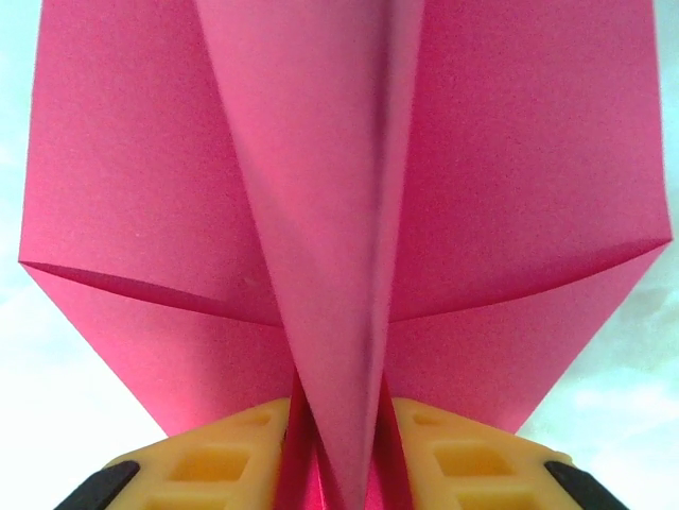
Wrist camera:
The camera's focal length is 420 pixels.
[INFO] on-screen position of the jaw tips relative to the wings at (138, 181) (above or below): below
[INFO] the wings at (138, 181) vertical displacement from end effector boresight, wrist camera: 2 in up
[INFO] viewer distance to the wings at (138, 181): 3 in
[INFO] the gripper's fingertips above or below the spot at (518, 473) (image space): above
